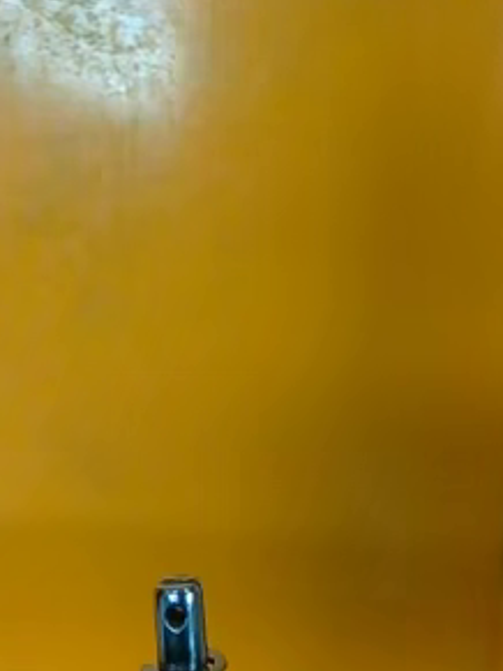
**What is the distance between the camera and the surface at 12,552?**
approximately 0.247m

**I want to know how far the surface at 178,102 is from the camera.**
approximately 0.213m

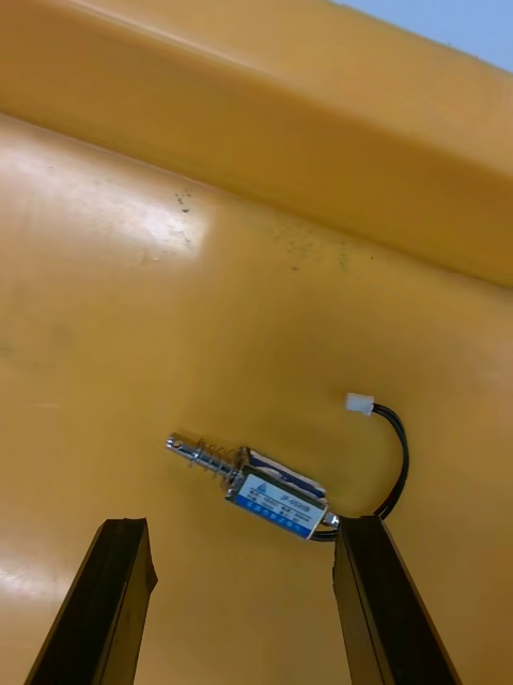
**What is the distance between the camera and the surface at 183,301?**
approximately 0.133m

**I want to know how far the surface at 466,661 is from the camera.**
approximately 0.153m

